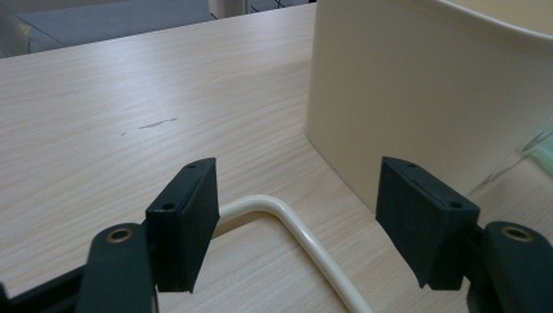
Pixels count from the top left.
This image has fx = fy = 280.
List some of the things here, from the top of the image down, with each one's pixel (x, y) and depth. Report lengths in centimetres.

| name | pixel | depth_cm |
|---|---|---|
| beige plastic bin | [453, 90] | 12.8 |
| cream bent rod | [347, 292] | 16.1 |

